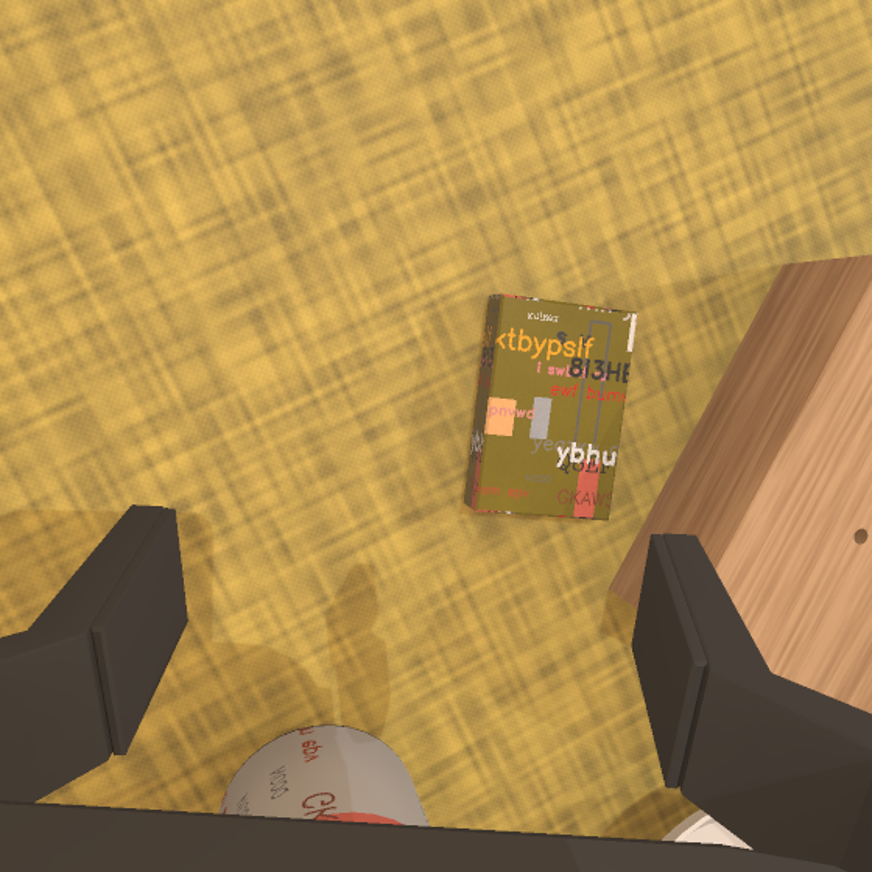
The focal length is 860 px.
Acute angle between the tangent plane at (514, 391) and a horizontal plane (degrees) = 0
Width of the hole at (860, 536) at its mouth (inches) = 0.2
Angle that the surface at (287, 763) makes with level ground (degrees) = 90
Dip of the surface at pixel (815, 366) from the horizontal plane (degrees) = 89
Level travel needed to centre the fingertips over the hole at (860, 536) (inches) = 6.6
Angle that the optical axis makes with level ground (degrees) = 75
